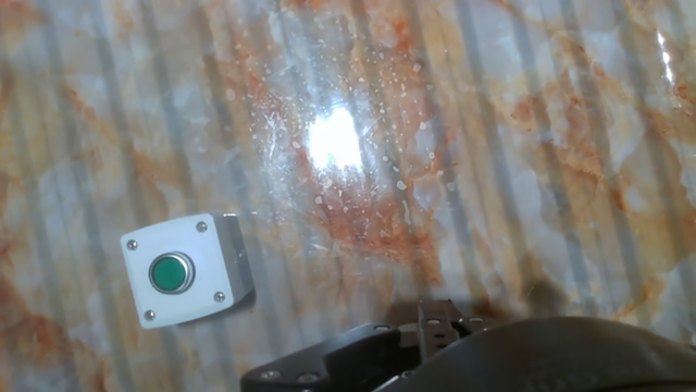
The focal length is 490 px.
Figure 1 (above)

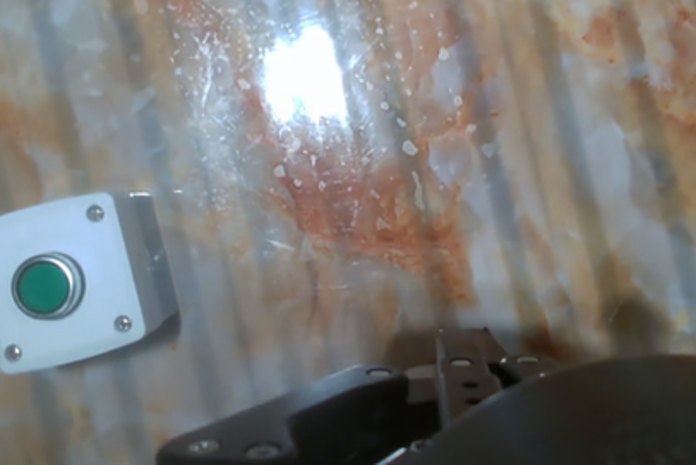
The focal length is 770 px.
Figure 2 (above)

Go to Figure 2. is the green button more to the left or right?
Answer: left
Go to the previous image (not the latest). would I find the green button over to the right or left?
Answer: left
